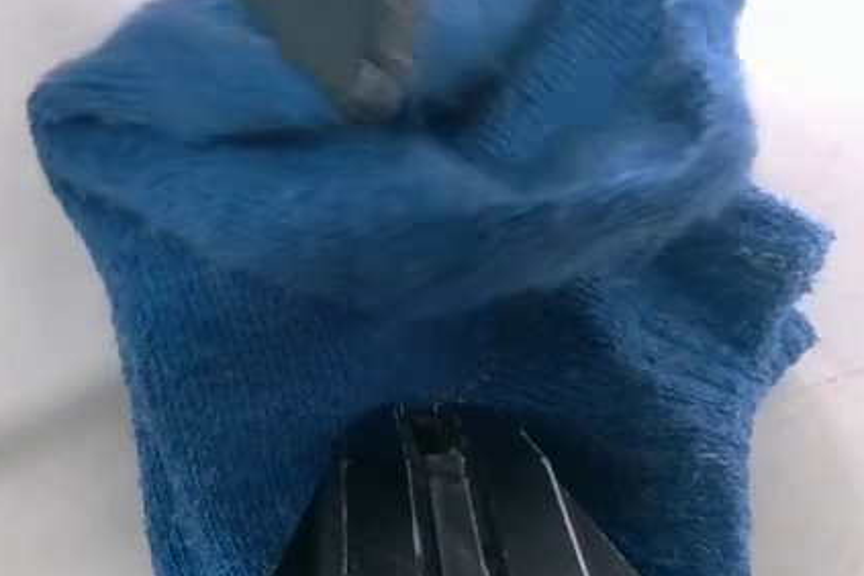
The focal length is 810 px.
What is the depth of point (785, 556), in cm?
9.5
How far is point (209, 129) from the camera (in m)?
0.092
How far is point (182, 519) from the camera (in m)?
0.088
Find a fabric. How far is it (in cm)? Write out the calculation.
Position in the image: (195, 170)
Endpoints: (134, 426), (824, 247)
Size in the image = sqrt((824 - 134)^2 + (426 - 247)^2) = 713 px
Actual size: about 8.0 cm
Distance = focal length * actual size / size in the image = 810 * 8.0 / 713 = 9.1 cm
